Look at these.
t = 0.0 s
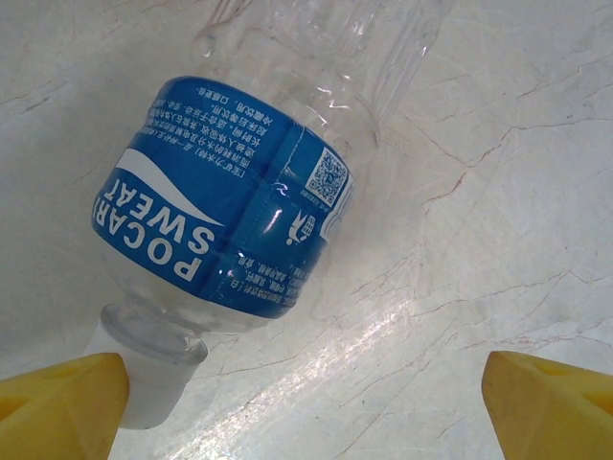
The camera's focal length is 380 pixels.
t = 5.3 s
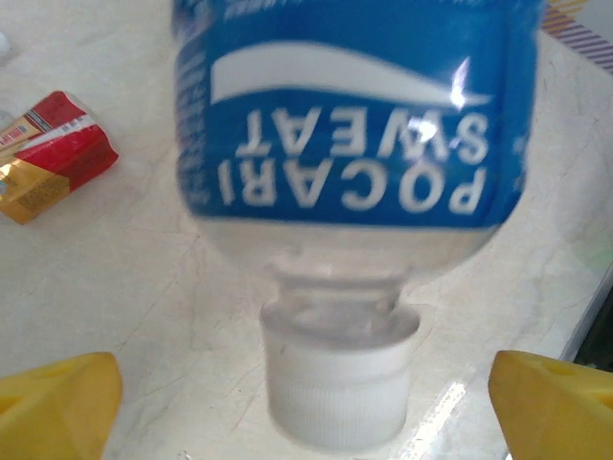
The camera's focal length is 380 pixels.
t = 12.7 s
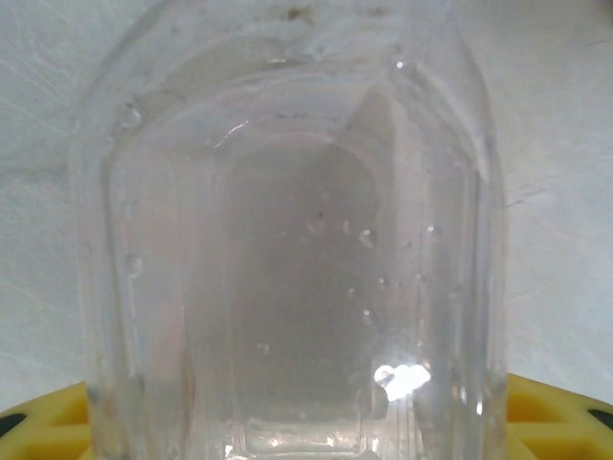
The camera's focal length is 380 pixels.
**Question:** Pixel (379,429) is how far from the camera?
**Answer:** about 113 millimetres

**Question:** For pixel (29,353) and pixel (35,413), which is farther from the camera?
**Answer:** pixel (29,353)

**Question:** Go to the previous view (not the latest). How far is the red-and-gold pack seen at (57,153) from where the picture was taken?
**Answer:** about 266 millimetres

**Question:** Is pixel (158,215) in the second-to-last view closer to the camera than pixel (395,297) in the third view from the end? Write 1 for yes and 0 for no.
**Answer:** 0

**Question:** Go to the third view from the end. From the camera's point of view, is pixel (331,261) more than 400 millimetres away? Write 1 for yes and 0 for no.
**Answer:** 0

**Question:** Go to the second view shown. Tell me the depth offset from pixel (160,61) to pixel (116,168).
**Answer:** about -52 millimetres

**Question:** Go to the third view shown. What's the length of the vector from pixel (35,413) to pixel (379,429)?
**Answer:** about 90 millimetres

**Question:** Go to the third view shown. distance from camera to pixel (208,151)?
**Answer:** about 108 millimetres

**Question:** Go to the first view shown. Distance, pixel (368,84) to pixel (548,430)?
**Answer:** about 140 millimetres

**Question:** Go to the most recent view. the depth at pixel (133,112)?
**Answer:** about 108 millimetres

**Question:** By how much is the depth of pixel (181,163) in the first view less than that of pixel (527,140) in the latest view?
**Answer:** 29 millimetres

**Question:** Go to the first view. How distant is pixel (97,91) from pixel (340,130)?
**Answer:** about 93 millimetres

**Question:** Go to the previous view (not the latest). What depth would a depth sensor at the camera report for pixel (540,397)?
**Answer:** about 75 millimetres

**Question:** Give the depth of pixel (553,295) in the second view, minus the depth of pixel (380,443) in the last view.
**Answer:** 209 millimetres

